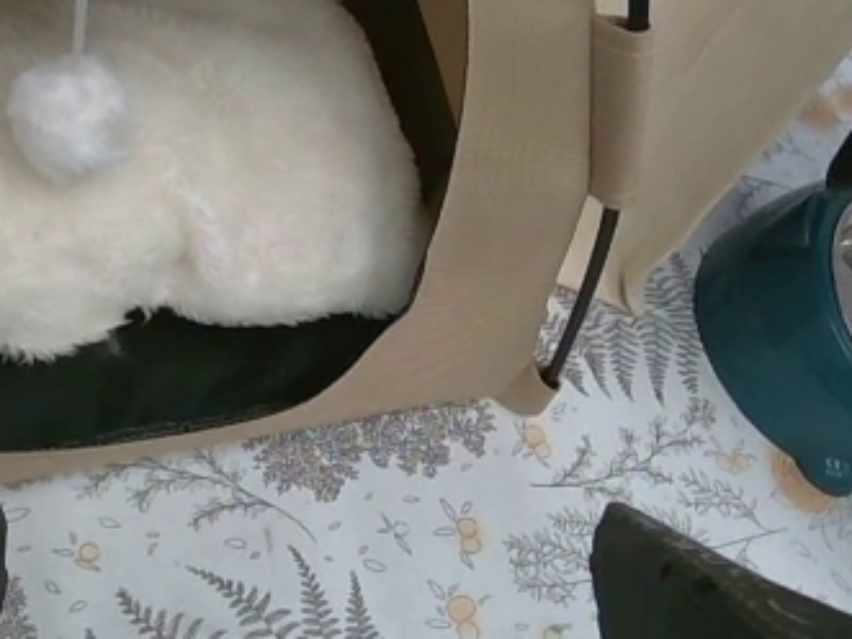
In this image, is the dangling pom-pom at (70, 101) narrower than 3 in? Write 1 for yes and 0 for no.
Answer:
1
